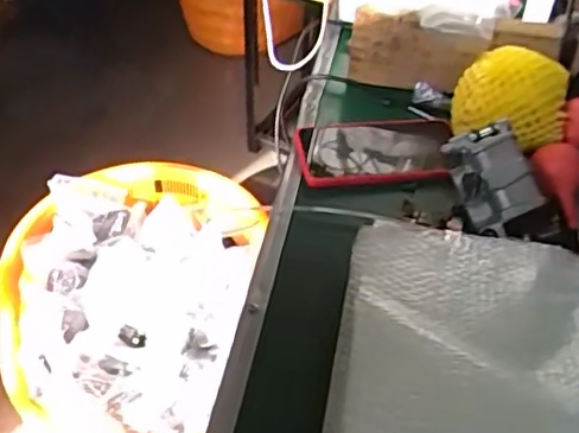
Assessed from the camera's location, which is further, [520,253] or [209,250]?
[209,250]

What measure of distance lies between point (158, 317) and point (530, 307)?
29.35 inches

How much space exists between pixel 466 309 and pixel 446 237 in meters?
0.07

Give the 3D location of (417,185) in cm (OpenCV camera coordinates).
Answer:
(11.9, -2.9, 62.4)

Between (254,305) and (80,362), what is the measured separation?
60.2 cm

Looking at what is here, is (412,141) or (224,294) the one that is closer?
(412,141)

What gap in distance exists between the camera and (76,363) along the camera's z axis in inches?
39.25

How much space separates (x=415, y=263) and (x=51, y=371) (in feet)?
2.19

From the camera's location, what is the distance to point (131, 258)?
1210mm

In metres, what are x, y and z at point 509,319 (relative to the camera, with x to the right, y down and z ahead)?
(0.152, 0.071, 0.459)

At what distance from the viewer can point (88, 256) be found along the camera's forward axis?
119.6 centimetres

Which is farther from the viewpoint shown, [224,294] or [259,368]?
[224,294]

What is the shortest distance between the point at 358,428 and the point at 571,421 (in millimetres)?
124

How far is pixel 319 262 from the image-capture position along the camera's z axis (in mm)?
546

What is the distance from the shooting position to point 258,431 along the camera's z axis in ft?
1.44

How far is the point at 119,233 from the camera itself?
4.060ft

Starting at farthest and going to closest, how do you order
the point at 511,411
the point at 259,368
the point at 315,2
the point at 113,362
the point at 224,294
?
the point at 315,2 > the point at 224,294 > the point at 113,362 > the point at 259,368 > the point at 511,411

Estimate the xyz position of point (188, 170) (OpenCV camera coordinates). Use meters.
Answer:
(-0.202, -0.092, 1.330)

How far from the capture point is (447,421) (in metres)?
0.40

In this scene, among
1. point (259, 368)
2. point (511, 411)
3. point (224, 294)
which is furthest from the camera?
point (224, 294)

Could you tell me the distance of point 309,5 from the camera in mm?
1445

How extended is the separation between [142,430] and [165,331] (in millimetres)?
168

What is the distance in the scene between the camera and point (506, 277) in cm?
48.3
